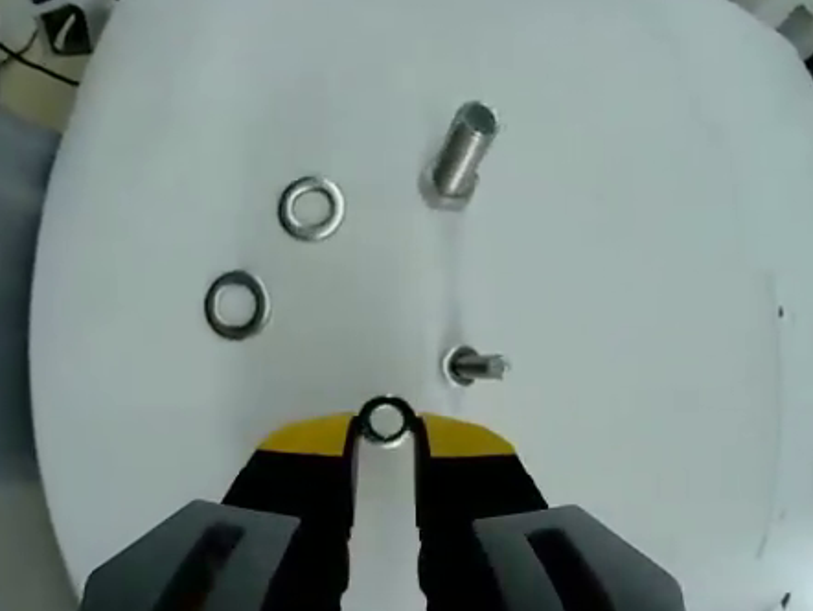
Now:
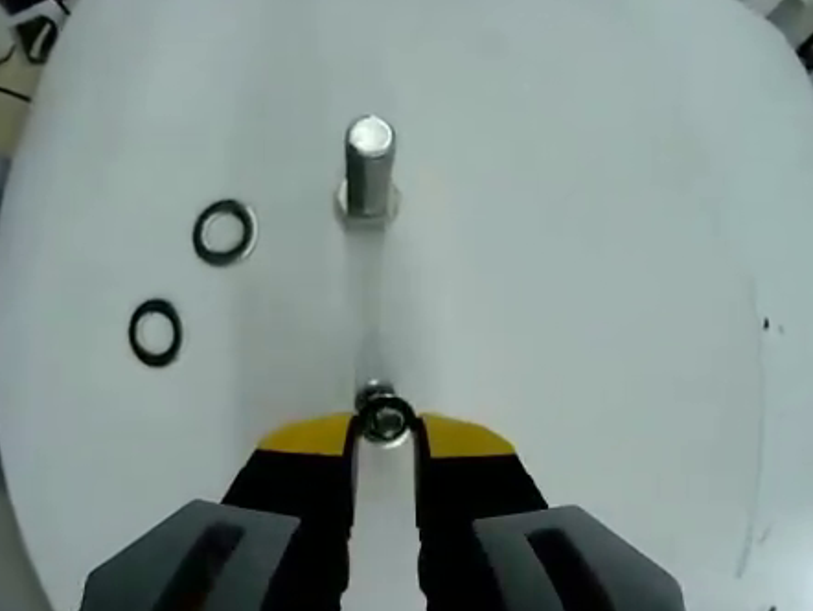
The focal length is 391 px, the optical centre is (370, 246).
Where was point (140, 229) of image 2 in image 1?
[217, 202]
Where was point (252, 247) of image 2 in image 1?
[339, 223]
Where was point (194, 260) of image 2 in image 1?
[278, 233]
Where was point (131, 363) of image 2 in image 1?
[205, 336]
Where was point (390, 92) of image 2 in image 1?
[459, 86]
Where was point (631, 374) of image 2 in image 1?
[672, 347]
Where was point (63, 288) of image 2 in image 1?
[125, 262]
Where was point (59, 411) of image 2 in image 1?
[115, 391]
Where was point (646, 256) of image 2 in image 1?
[680, 242]
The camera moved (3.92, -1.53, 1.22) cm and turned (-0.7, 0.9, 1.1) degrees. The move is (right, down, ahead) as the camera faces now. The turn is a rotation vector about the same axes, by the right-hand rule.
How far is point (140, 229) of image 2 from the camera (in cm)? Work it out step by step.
Same point in image 1: (217, 202)
Lens distortion: too large to triangulate
Depth ≈ 18.9 cm
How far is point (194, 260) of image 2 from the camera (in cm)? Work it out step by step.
Same point in image 1: (278, 233)
Lens distortion: too large to triangulate
Depth ≈ 18.5 cm
